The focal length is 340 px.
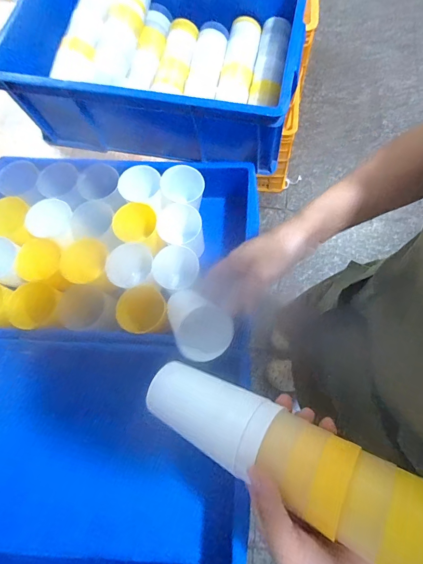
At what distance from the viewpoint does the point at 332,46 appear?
5.081ft

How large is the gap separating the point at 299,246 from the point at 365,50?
1.769 m

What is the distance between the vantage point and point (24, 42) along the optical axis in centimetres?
56.6

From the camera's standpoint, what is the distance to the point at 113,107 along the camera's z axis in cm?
51.9

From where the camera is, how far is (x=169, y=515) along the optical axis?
499 mm

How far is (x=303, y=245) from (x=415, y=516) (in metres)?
0.229

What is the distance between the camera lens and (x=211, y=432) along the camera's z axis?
30.5 centimetres

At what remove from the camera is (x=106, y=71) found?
0.580 m

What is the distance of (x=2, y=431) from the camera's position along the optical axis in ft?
1.644

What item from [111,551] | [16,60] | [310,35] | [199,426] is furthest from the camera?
[310,35]

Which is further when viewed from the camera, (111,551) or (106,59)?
(106,59)

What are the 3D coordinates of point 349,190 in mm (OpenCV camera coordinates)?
(146, -98, 337)

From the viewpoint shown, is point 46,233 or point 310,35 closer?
point 46,233

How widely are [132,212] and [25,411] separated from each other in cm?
31.1

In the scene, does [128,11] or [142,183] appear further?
[128,11]

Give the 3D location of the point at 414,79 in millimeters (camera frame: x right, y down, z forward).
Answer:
(971, -971, 1442)

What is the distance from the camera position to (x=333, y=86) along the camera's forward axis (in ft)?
4.895

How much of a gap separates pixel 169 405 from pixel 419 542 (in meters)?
0.208

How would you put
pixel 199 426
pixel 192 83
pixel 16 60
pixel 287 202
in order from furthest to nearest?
1. pixel 287 202
2. pixel 192 83
3. pixel 16 60
4. pixel 199 426

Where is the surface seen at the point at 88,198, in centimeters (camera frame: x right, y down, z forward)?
(-18.0, -12.9, 51.7)

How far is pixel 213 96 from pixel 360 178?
15.74 inches

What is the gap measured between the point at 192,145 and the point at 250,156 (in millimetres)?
103

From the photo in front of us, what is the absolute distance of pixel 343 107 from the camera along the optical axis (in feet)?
4.796
